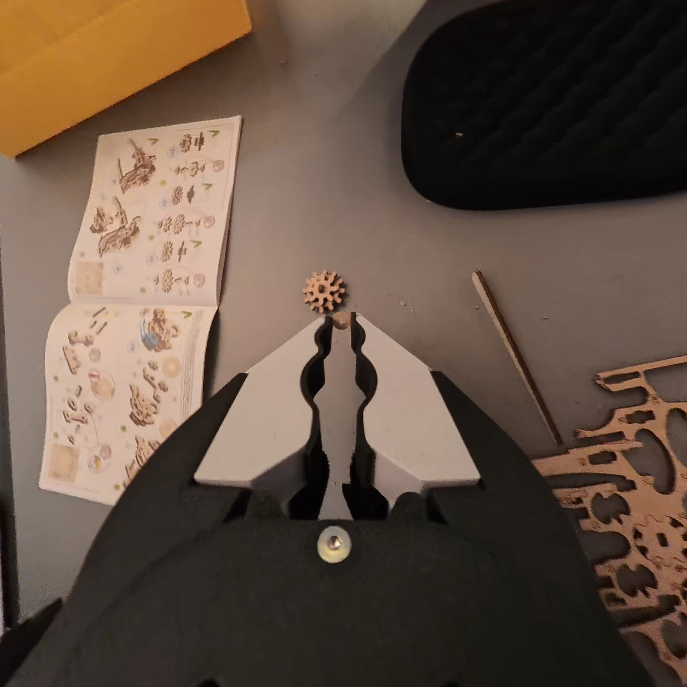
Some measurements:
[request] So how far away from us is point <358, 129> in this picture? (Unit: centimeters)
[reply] about 20.6 cm
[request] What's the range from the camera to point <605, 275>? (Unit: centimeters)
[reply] about 16.2 cm
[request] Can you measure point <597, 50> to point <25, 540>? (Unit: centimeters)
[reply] about 50.6 cm
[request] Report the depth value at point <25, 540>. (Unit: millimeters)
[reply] about 227 mm
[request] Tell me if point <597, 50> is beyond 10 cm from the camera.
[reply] yes
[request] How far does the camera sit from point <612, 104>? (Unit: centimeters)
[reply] about 15.3 cm
